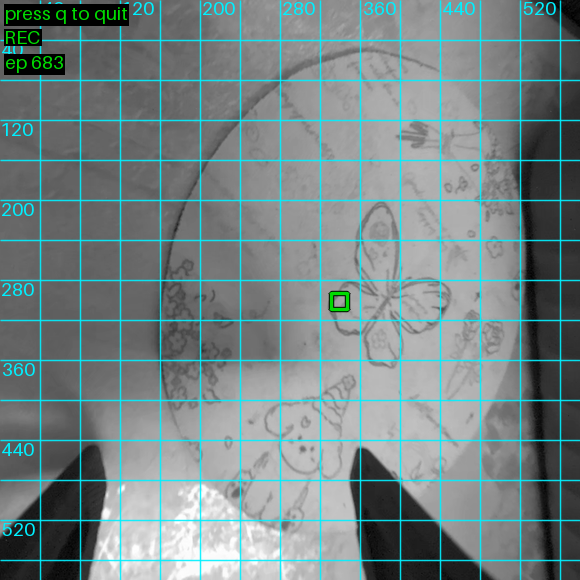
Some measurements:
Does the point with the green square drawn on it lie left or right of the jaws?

I'm going with right.

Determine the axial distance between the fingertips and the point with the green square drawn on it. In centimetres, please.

4 centimeters ahead.

